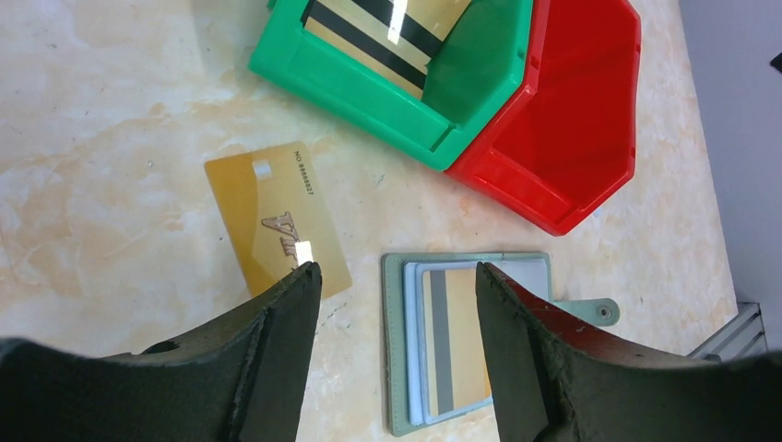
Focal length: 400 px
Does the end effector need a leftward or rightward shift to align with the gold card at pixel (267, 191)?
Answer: left
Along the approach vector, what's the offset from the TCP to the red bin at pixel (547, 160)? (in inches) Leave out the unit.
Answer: 6.2
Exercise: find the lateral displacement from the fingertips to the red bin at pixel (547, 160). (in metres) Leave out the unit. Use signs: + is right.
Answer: 0.118
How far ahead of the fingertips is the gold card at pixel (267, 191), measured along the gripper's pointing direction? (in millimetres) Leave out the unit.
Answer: 63
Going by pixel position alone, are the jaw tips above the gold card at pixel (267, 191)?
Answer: no
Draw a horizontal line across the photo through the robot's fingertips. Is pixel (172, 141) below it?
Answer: no
